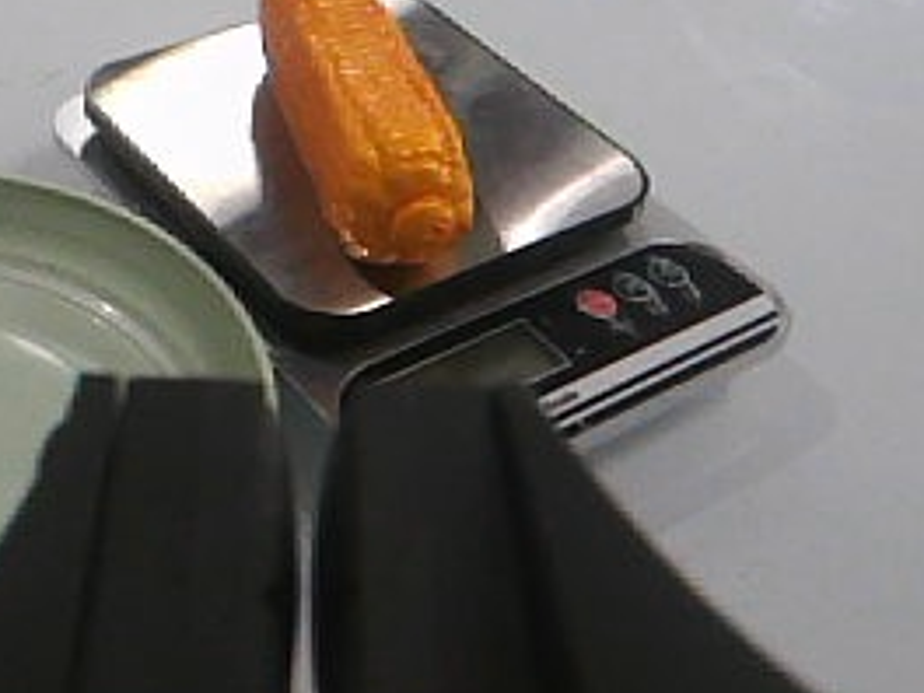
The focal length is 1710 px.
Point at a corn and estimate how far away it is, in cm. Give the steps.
Location: (376, 138)
Edge pixels: (292, 138), (431, 81)
Apparent size = √((431 − 292)² + (138 − 81)²) = 150 px
True size ≈ 4.4 cm
Depth = focal length × true size ÷ apparent size = 1710 × 4.4 ÷ 150 = 50.2 cm
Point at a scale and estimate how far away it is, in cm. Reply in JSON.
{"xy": [579, 295], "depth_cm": 49.9}
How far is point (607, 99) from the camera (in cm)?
64.0
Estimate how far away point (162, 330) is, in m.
0.489
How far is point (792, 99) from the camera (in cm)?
64.9
